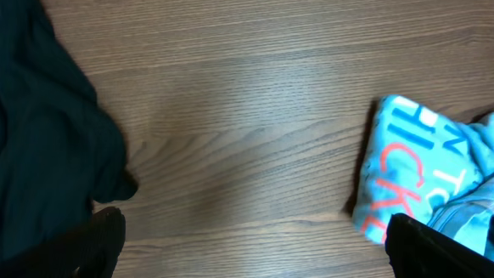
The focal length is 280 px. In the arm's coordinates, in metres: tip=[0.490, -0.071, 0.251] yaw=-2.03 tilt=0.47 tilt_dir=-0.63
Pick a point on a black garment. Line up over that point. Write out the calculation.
Black garment: pixel (55, 153)
Where the gripper would land: (238, 153)
Offset right in the picture ≈ -0.203 m
Offset up in the picture ≈ 0.001 m
Picture right, in the arm's axes = (cos(yaw), sin(yaw)) = (cos(-2.03), sin(-2.03)) = (-0.443, -0.896)
Picture up, in the arm's axes = (-sin(yaw), cos(yaw)) = (0.896, -0.443)
Move = offset right × picture right + offset up × picture up = -0.203 × (-0.443, -0.896) + 0.001 × (0.896, -0.443) = (0.091, 0.181) m
Goal = tip + move = (0.490, -0.071) + (0.091, 0.181) = (0.581, 0.110) m
Distance to move = √(0.091² + 0.181²) = 0.203 m
Already lined up (within 0.02 m)? 0.203 ≥ 0.02, so no
